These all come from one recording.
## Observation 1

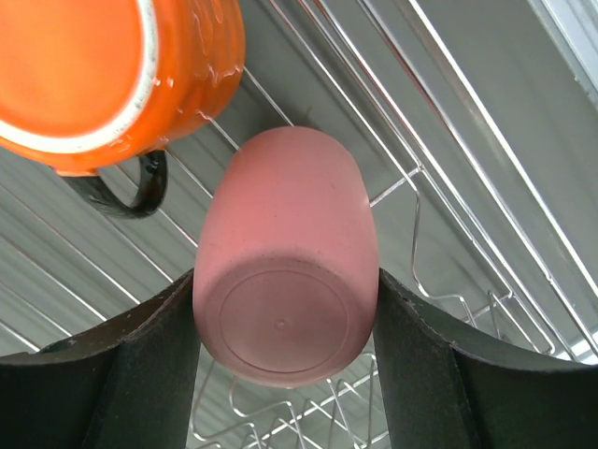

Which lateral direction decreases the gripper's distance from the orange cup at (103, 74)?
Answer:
left
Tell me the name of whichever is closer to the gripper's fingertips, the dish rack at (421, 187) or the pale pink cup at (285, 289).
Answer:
pale pink cup
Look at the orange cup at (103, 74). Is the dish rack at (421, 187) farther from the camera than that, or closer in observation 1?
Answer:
farther
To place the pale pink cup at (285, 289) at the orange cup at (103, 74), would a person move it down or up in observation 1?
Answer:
up
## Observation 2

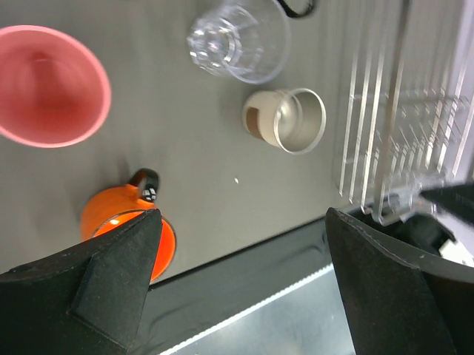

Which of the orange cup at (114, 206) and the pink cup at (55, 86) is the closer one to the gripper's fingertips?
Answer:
orange cup
